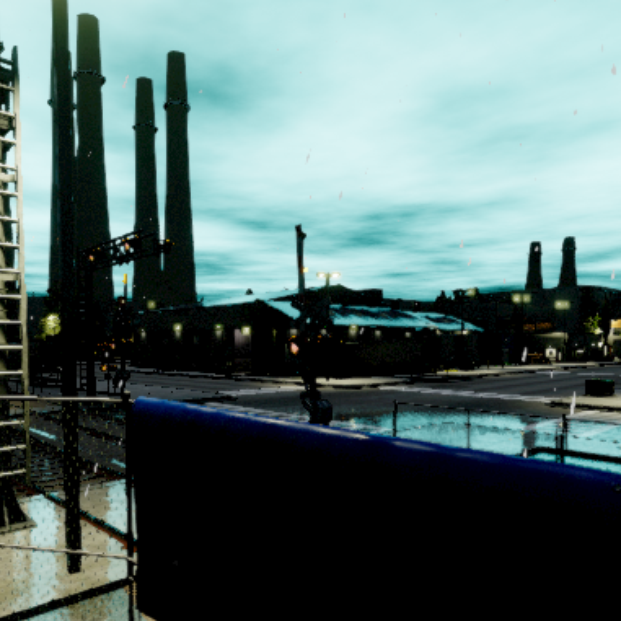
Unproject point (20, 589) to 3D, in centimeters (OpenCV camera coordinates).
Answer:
(-422, 407, 681)

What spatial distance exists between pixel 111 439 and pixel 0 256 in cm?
1108

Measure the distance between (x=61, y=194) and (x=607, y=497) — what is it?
7856 mm

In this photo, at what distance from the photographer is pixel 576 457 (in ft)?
57.4

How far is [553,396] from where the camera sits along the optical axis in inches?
1476

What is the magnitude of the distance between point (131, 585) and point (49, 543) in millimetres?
4919

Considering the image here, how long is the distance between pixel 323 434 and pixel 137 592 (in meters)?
2.79

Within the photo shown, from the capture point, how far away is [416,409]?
29.8m

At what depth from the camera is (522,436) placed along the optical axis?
66.2 feet

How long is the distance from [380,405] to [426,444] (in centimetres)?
3006

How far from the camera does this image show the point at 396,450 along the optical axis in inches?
106

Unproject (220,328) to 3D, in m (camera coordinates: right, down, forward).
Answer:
(-10.53, 2.46, 59.91)

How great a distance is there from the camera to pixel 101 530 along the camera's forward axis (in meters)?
9.20

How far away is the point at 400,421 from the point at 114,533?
18324mm

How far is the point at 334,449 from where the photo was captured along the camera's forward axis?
2959mm

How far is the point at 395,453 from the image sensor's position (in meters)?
2.68

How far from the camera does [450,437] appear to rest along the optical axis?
64.4 feet

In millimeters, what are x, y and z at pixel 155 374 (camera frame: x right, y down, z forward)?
(-18975, 8071, 61669)
